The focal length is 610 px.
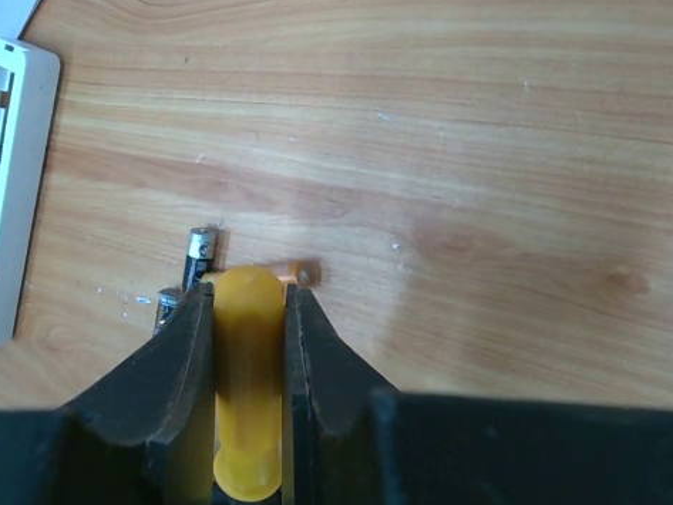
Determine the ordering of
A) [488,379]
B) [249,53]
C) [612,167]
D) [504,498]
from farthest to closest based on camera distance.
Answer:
1. [249,53]
2. [488,379]
3. [612,167]
4. [504,498]

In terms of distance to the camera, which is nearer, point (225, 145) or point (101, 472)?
point (101, 472)

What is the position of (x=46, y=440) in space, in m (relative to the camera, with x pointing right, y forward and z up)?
(-0.017, 0.035, -0.011)

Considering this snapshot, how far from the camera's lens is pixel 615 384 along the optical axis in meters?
0.17

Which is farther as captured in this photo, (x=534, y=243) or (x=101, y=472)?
(x=534, y=243)

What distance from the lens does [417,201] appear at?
192 millimetres

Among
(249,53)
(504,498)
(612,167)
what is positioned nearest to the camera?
(504,498)

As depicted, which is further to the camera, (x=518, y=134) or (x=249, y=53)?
(x=249, y=53)

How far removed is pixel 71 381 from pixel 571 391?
0.21 m

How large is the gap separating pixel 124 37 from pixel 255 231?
0.10 m

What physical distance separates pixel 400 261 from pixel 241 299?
0.275 feet

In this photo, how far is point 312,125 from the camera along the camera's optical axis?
205 mm

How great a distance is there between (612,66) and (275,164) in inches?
4.13

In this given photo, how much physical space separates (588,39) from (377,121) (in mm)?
61

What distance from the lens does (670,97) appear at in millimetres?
160

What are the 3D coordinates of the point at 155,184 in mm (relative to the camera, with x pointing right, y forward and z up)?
(-74, 240, 28)

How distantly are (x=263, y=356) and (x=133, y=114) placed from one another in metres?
0.15

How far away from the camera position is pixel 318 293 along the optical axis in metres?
0.21

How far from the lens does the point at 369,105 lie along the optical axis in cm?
19.5

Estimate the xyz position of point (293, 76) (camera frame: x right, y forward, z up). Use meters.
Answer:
(-0.015, 0.206, 0.060)

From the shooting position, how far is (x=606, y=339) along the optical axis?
0.570 feet

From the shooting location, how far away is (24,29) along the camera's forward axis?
0.27 meters

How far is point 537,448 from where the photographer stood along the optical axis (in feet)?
0.12
